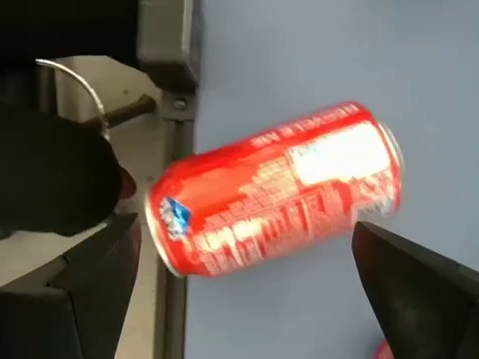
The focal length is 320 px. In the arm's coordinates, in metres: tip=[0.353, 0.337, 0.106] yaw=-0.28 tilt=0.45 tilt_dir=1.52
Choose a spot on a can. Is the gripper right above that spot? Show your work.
Can: at (259, 197)
Going straight down, the gripper lands at: (252, 228)
Error right in the picture ≈ 0.004 m
Error up in the picture ≈ 0.014 m
Picture right, in the arm's axes = (cos(yaw), sin(yaw)) = (cos(-0.28), sin(-0.28)) = (0.961, -0.276)
Picture up, in the arm's axes = (-sin(yaw), cos(yaw)) = (0.276, 0.961)
Move = error right × picture right + error up × picture up = 0.004 × (0.961, -0.276) + 0.014 × (0.276, 0.961) = (0.008, 0.012) m
New position = tip + move = (0.353, 0.337) + (0.008, 0.012) = (0.361, 0.349) m
Length of the move = √(0.008² + 0.012²) = 0.014 m
Lined up (within 0.02 m)? 0.014 < 0.02, so yes
